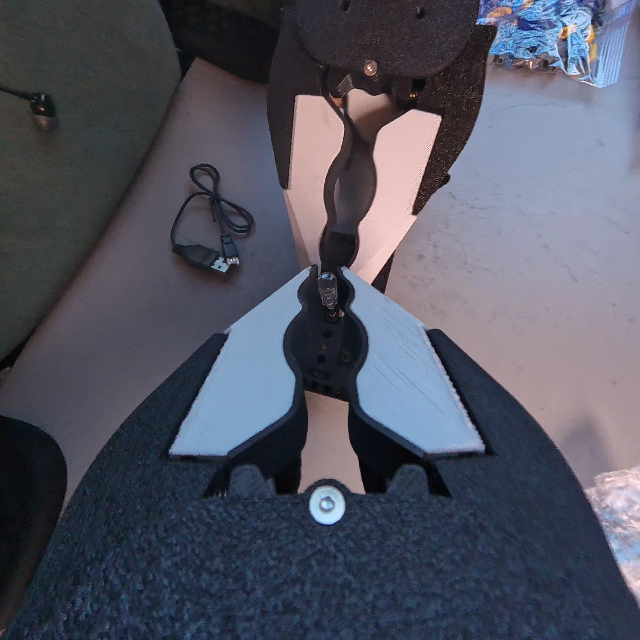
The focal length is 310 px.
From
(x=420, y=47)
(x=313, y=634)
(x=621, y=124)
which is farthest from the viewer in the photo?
(x=621, y=124)

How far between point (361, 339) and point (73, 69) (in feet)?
0.846

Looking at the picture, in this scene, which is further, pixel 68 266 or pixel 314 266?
pixel 68 266

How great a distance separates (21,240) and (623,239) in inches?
15.83

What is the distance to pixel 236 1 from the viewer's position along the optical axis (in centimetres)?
25.3

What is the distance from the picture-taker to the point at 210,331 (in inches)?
9.15

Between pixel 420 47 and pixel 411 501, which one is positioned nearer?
pixel 411 501

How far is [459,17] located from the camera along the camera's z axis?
110 mm

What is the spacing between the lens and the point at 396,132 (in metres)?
0.131

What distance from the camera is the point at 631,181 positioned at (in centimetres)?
21.2

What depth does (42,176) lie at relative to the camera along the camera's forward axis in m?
0.205

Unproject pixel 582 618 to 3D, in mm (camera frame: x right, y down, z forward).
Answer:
(34, 38, 42)

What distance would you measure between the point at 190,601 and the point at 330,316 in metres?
0.144

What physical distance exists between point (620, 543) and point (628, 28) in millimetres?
369

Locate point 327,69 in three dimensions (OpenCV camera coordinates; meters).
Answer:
(0.004, -0.113, 0.135)

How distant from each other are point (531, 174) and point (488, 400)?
0.229m

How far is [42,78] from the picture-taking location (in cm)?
18.7

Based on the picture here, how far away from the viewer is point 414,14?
0.113m

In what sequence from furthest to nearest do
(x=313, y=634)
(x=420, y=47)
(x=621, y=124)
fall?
1. (x=621, y=124)
2. (x=420, y=47)
3. (x=313, y=634)

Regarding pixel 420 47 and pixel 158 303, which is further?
pixel 158 303

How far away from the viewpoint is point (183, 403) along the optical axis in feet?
0.248

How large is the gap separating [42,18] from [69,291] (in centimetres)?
17.4

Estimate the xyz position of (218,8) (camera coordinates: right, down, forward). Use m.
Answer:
(-0.089, -0.278, 0.268)
